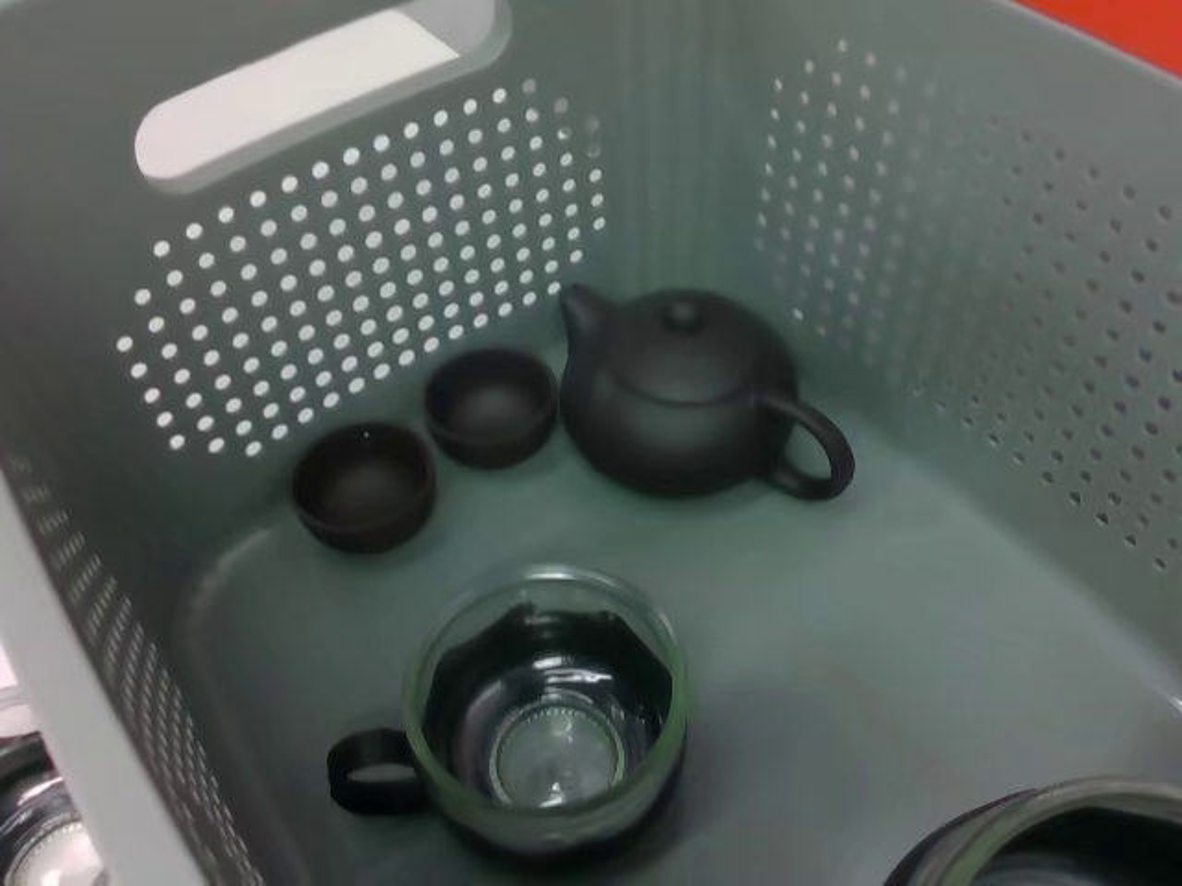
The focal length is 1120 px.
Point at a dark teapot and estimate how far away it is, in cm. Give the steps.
Location: (678, 383)
Edges: (705, 493), (710, 293)
Size in the image = sqrt((710 - 705)^2 + (493 - 293)^2) = 200 px
True size: about 7.3 cm
Depth = focal length * true size / size in the image = 1120 * 7.3 / 200 = 40.9 cm
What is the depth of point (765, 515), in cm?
39.2
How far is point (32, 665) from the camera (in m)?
0.185
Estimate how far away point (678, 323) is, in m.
0.390
